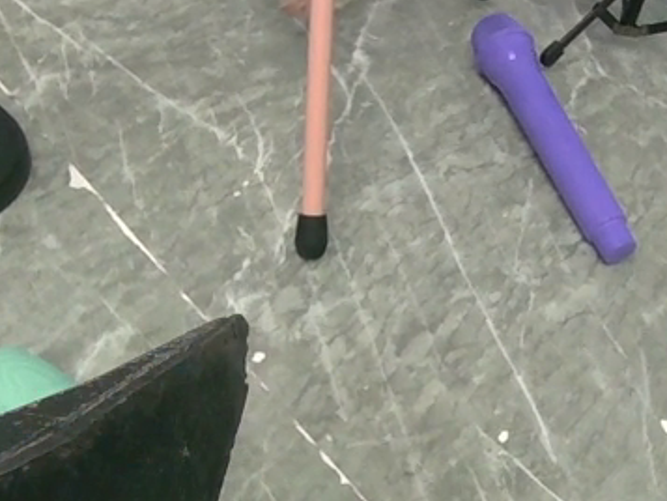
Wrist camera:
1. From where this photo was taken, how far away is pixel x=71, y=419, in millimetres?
about 104 millimetres
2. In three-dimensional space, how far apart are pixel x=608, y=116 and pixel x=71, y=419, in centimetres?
about 61.4 centimetres
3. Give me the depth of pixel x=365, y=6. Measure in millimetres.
about 690 millimetres
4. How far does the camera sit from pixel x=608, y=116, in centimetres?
about 64.5 centimetres
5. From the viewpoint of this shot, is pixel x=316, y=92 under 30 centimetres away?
no
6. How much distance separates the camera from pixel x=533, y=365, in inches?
about 18.9 inches
